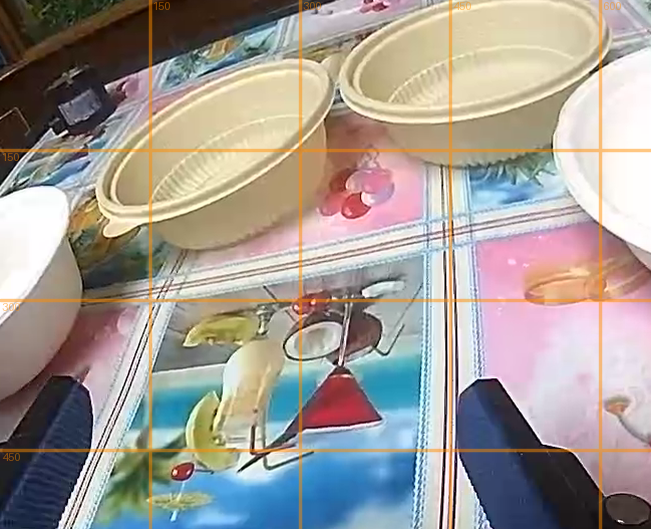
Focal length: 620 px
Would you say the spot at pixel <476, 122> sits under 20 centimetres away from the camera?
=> No
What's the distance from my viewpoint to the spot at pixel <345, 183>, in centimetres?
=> 32.2
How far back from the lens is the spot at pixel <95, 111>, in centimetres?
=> 56.9
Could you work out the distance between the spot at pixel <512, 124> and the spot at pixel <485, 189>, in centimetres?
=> 3.3
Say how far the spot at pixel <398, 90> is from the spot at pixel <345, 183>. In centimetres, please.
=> 7.2
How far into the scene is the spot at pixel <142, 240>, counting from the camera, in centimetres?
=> 35.7
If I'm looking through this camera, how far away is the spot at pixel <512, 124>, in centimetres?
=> 25.6
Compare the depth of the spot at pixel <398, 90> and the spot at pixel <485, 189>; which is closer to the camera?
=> spot at pixel <485, 189>
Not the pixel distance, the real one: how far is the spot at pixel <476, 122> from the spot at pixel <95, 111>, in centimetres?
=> 43.8
